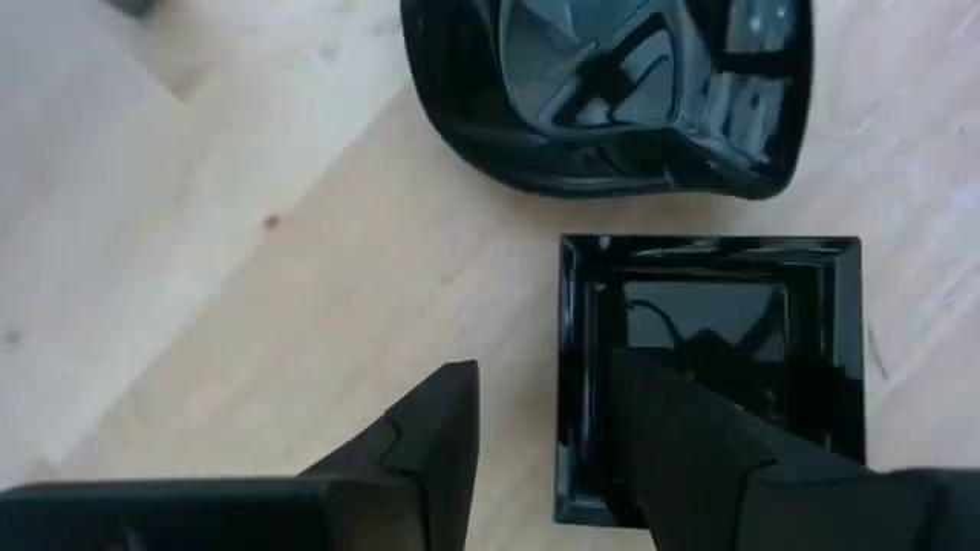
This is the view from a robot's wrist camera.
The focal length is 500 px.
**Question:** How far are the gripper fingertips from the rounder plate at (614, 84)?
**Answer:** 6.4 centimetres

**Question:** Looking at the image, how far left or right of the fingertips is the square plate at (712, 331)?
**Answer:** 3.9 centimetres right

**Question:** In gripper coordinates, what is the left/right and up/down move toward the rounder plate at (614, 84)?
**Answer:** 1.6 centimetres right and 5.9 centimetres up

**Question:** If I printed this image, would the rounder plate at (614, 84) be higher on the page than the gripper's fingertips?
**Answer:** yes

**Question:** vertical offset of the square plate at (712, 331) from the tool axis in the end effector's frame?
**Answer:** 0.6 centimetres up

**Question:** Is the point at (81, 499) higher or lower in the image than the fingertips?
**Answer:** lower

